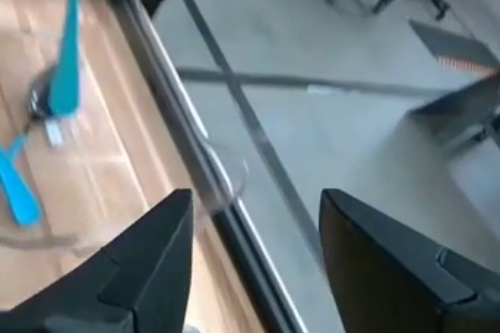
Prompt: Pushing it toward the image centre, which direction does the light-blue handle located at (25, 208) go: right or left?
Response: Right.

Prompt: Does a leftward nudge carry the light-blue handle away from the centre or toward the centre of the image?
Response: Away from the centre.

